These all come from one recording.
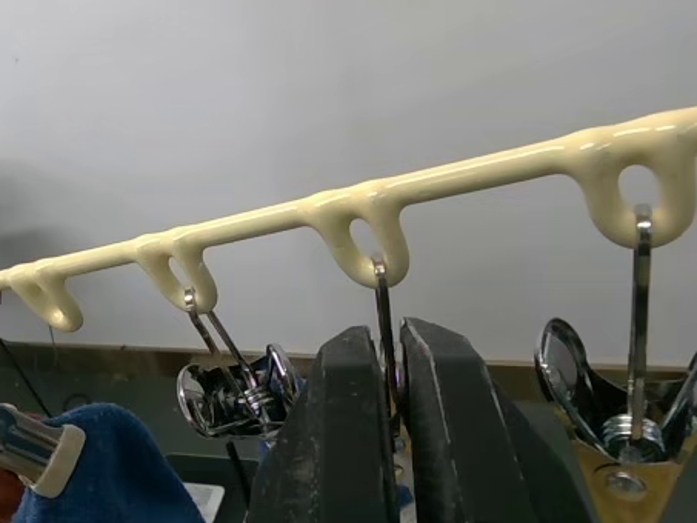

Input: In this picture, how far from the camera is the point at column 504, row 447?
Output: Maybe 6.8 centimeters.
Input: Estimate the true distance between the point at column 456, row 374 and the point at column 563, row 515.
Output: approx 2.2 centimeters
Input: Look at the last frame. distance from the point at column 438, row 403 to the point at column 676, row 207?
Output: About 6.8 centimeters apart.
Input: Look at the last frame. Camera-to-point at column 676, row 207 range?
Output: I'd estimate 11.2 centimeters.
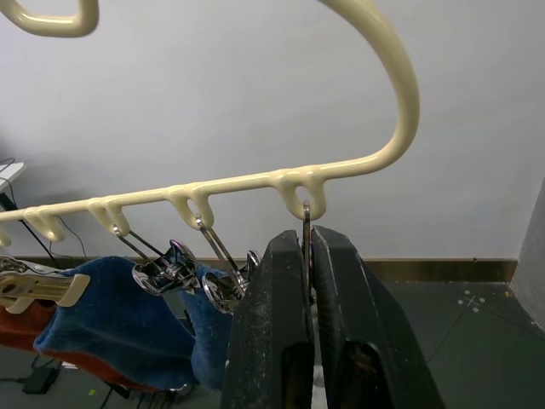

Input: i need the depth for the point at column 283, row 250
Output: Roughly 8.2 centimeters.
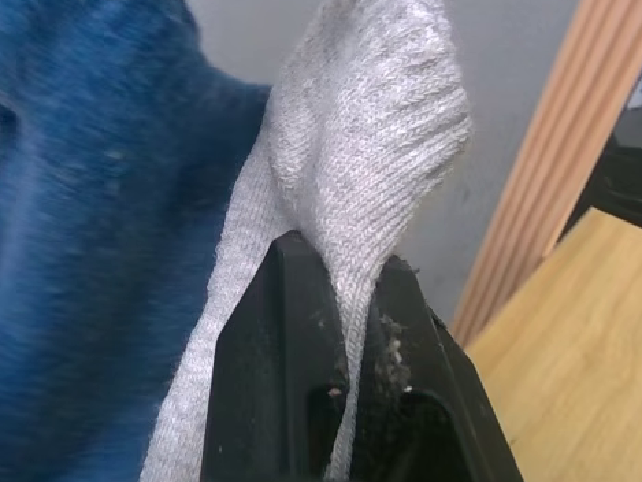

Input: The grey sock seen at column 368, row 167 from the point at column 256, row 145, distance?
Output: My estimate is 4.3 centimeters.
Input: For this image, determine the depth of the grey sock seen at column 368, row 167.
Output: It's roughly 7.4 centimeters from the lens.
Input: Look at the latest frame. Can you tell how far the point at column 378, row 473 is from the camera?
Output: I'd say 6.7 centimeters.
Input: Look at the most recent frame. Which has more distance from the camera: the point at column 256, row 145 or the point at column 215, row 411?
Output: The point at column 256, row 145 sits farther back.
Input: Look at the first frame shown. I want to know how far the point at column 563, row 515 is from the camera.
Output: It's about 6.3 centimeters away.
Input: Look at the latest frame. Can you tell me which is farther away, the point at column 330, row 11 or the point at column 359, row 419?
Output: The point at column 330, row 11.
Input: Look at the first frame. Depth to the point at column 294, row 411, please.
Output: Roughly 7.8 centimeters.
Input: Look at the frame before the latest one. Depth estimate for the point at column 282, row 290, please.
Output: Its depth is about 6.9 centimeters.
